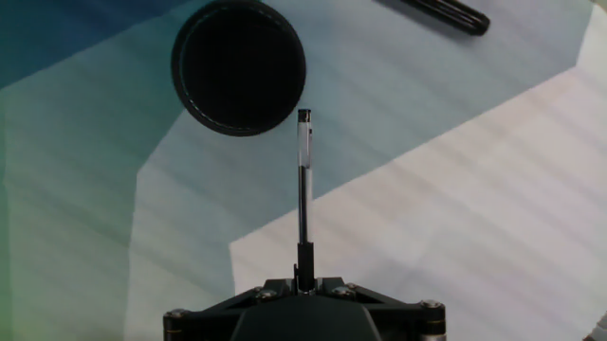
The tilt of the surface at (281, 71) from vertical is 89 deg.
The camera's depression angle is 77 deg.
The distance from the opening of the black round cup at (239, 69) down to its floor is 0.09m.
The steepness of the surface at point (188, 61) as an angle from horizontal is 90 deg.
